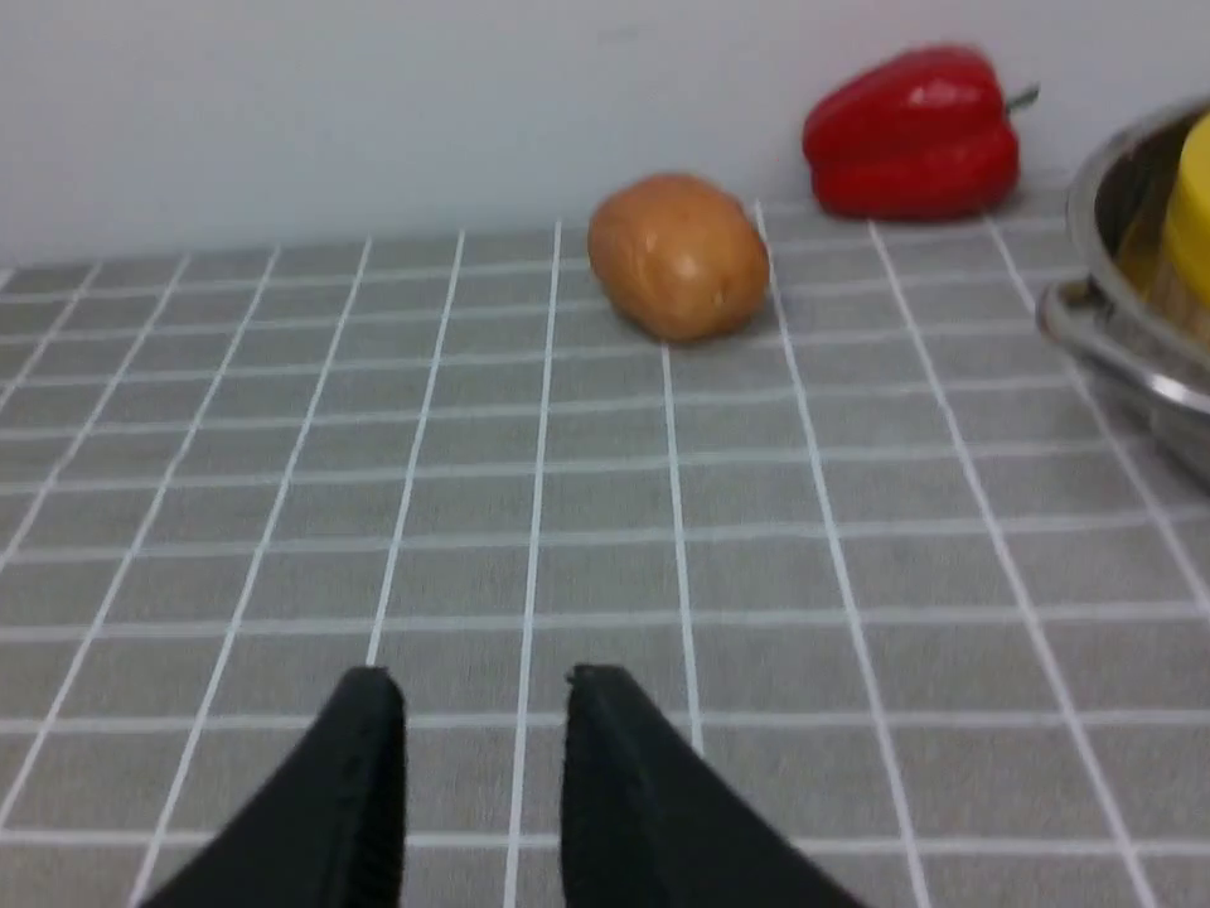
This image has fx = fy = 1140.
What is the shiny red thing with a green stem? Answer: A red bell pepper
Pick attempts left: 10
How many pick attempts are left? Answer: 10 pick attempts
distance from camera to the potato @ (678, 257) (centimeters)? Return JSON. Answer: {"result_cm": 42.1}
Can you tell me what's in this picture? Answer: A gripper's dark fingers point over a grey surface with a white grid, with a red pepper, a brown potato-like object and a metal pan holding something yellow.
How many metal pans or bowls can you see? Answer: There is one, partly in view.
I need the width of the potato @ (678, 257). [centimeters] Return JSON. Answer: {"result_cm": 6.2}
